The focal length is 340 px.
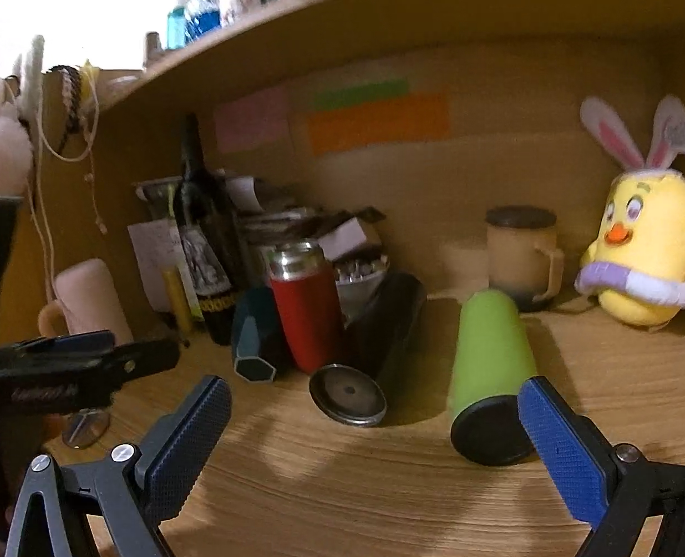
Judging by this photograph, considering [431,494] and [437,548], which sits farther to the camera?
[431,494]

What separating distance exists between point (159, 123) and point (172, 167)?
0.086 meters

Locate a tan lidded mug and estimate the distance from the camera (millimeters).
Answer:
[524,260], 341 millimeters

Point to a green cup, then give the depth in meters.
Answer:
(491, 360), 0.212 meters

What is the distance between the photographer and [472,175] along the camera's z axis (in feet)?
1.368

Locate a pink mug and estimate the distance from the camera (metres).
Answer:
[91,299], 0.331 metres

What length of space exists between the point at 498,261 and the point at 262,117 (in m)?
0.417

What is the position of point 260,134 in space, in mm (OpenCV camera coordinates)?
(-136, -233, 513)

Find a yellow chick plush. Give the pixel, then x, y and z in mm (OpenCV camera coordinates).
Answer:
[646,254], at (290, -24, 231)

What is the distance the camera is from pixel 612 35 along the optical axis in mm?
237

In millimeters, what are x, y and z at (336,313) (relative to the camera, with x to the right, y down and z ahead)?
(-6, 34, 331)

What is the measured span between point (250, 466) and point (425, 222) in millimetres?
378

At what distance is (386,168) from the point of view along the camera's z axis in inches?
18.13

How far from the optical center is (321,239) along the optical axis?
45.4 centimetres

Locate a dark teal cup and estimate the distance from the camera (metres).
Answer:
(255, 343), 0.324 metres

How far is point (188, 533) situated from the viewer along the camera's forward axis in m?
0.170

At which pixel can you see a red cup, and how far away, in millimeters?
[308,310], 312 millimeters

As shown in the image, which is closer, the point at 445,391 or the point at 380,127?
the point at 445,391

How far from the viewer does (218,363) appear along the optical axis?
38.9cm

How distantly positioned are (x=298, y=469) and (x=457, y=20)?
1.441 ft

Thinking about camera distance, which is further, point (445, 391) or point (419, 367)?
point (419, 367)

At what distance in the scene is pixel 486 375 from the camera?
0.198 metres

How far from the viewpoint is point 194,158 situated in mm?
369
